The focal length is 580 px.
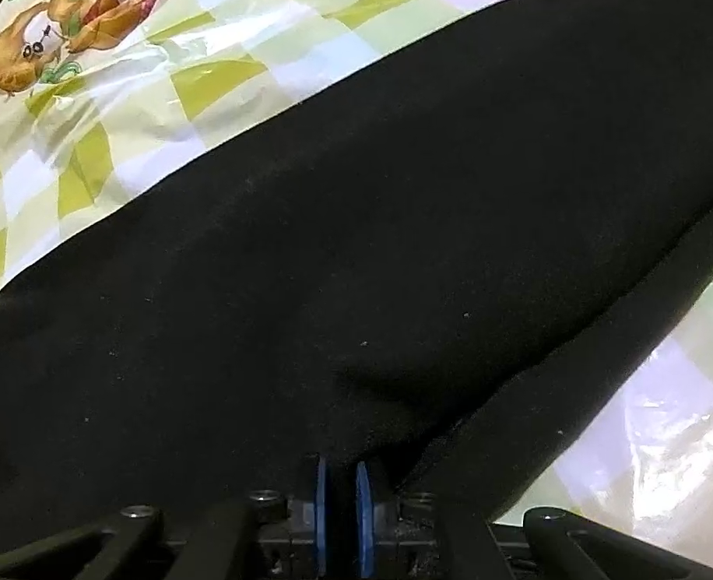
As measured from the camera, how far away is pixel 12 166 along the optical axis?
0.388 m

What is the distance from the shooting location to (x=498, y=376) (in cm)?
17.1

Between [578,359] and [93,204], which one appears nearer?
[578,359]

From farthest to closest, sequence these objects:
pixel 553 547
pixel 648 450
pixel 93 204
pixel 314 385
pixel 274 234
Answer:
pixel 93 204 → pixel 274 234 → pixel 314 385 → pixel 648 450 → pixel 553 547

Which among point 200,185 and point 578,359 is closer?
point 578,359

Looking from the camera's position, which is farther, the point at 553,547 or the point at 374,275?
the point at 374,275

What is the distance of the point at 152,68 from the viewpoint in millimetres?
363

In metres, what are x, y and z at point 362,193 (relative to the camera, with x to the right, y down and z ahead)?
(0.002, -0.034, 0.204)

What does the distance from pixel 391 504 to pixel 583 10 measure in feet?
0.698

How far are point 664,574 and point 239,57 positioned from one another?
35.4cm

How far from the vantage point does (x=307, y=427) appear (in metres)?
0.165

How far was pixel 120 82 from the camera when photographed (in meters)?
0.361

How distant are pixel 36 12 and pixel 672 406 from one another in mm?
808

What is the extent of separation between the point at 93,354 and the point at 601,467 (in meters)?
0.190

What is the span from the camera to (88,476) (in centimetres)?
18.2

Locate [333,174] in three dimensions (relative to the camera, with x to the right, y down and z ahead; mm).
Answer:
(-8, -43, 215)

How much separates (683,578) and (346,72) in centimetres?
28.2

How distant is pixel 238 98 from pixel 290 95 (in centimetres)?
3.5

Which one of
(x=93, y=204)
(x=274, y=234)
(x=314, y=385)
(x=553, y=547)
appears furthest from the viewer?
(x=93, y=204)

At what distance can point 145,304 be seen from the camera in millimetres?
215

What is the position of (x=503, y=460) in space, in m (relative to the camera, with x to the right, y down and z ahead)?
(0.042, 0.047, 0.155)

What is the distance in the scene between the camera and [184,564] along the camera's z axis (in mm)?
74

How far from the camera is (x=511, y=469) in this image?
15.3cm
